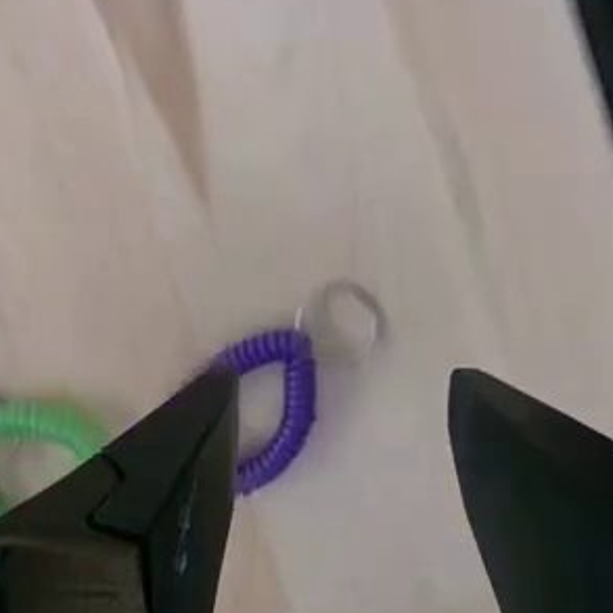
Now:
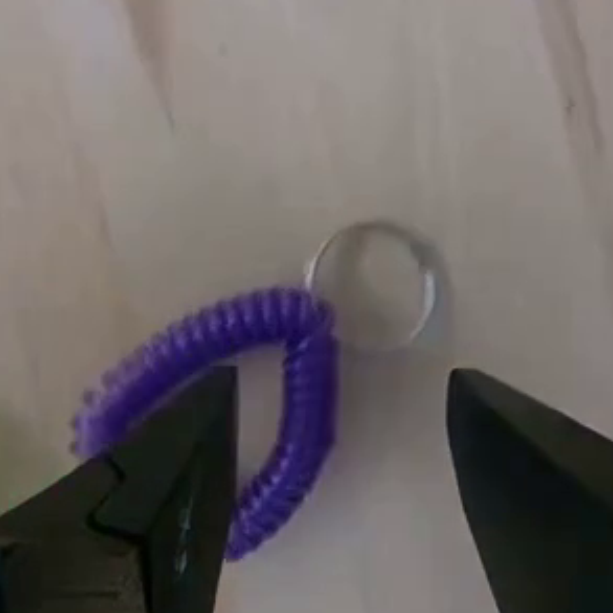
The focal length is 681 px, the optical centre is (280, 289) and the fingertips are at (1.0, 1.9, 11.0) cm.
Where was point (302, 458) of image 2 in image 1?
[297, 428]
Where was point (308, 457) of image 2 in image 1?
[301, 428]
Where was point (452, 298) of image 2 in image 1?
[390, 328]
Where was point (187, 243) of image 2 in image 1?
[223, 300]
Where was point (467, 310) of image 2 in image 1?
[401, 335]
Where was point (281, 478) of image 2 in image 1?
[285, 440]
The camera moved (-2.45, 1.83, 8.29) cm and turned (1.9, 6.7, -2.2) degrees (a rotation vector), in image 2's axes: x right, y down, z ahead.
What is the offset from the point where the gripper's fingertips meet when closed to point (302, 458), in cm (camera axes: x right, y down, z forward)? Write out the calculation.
Match in image 1: (297, 428)
Lens distortion: small
Corrected for the turn = (297, 428) rotated by (-1.9, -6.7, 2.2) degrees = (211, 451)
Parallax in x = 211 − 302 = -91 px
Pixels from centre = 211 − 280 = -69 px
Depth = (focal length × move right − pixels from centre × move ahead) / parallax = (681 × (-2.45) − (-69) × 8.29) / (-91) = (-1668.45 − (-572.01)) / (-91) = -1096.44 / (-91) = 12.0 cm
Right of the camera = (x − centre x) × depth / focal length = (302 − 280) × 12.0 / 681 = 0.4 cm
Down from the camera = (y − centre y) × depth / focal length = (458 − 289) × 12.0 / 681 = 3.0 cm
Offset = (right, down, depth) − fingertips = (0.4, 3.0, 12.0) − (1.0, 1.9, 11.0) = (-0.6, 1.1, 1.0) cm
Between the fingers? maybe
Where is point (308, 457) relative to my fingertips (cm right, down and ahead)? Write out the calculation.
Match in image 1: (301, 428)
Lens distortion: small
Corrected for the turn = (301, 428) rotated by (-1.9, -6.7, 2.2) degrees = (215, 451)
Parallax in x = 215 − 308 = -93 px
Pixels from centre = 215 − 280 = -65 px
Depth = (focal length × move right − pixels from centre × move ahead) / parallax = (681 × (-2.45) − (-65) × 8.29) / (-93) = (-1668.45 − (-538.85)) / (-93) = -1129.6 / (-93) = 12.1 cm
Right of the camera = (x − centre x) × depth / focal length = (308 − 280) × 12.1 / 681 = 0.5 cm
Down from the camera = (y − centre y) × depth / focal length = (457 − 289) × 12.1 / 681 = 3.0 cm
Offset = (right, down, depth) − fingertips = (0.5, 3.0, 12.1) − (1.0, 1.9, 11.0) = (-0.5, 1.1, 1.1) cm
Between the fingers? maybe
